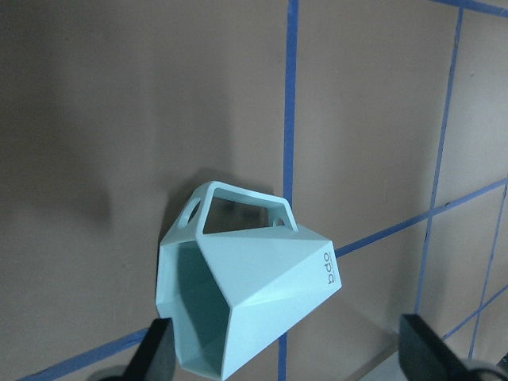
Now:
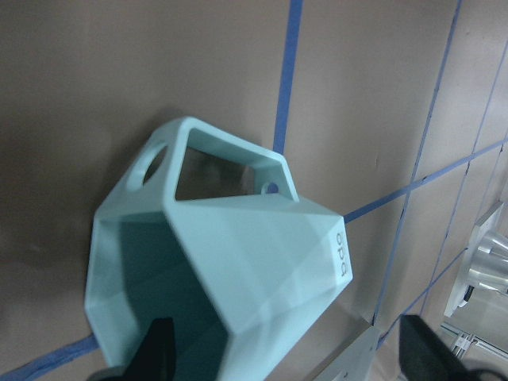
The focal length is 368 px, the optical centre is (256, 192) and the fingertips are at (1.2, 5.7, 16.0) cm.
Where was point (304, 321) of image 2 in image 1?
[294, 311]
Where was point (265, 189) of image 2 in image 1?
[275, 223]
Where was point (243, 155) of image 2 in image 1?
[255, 201]
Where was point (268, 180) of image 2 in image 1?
[277, 216]
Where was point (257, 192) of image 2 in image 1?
[270, 225]
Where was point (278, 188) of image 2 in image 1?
[283, 222]
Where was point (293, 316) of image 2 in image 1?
[281, 305]
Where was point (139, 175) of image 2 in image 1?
[185, 217]
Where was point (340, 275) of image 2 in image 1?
[326, 283]
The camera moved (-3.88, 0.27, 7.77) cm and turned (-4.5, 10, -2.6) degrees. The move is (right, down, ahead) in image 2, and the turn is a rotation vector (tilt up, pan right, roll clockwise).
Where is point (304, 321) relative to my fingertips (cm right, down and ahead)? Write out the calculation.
Same point in image 1: (294, 311)
Lens distortion: small
Without the rotation = (294, 311) rotated by (4.5, -10, 2.6) degrees = (225, 280)
Disparity in x = 225 - 304 = -79 px
Pixels from centre = 225 - 256 = -31 px
Depth = (focal length * move right - pixels from centre * move ahead) / disparity = (368 * (-3.88) - (-31) * 7.77) / (-79) = (-1427.84 - (-240.87)) / (-79) = -1186.97 / (-79) = 15.0 cm
Right of the camera = (x - centre x) * depth / focal length = (304 - 256) * 15.0 / 368 = 2.0 cm
Down from the camera = (y - centre y) * depth / focal length = (321 - 192) * 15.0 / 368 = 5.3 cm
Offset = (right, down, depth) - fingertips = (2.0, 5.3, 15.0) - (1.2, 5.7, 16.0) = (0.8, -0.4, -1.0) cm
Between the fingers? yes
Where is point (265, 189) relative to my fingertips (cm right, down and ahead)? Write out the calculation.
Same point in image 1: (275, 223)
Lens distortion: small
Without the rotation = (275, 223) rotated by (4.5, -10, 2.6) degrees = (210, 193)
Disparity in x = 210 - 265 = -55 px
Pixels from centre = 210 - 256 = -46 px
Depth = (focal length * move right - pixels from centre * move ahead) / disparity = (368 * (-3.88) - (-46) * 7.77) / (-55) = (-1427.84 - (-357.42)) / (-55) = -1070.42 / (-55) = 19.5 cm
Right of the camera = (x - centre x) * depth / focal length = (265 - 256) * 19.5 / 368 = 0.5 cm
Down from the camera = (y - centre y) * depth / focal length = (189 - 192) * 19.5 / 368 = -0.2 cm
Offset = (right, down, depth) - fingertips = (0.5, -0.2, 19.5) - (1.2, 5.7, 16.0) = (-0.7, -5.9, 3.5) cm
Between the fingers? no
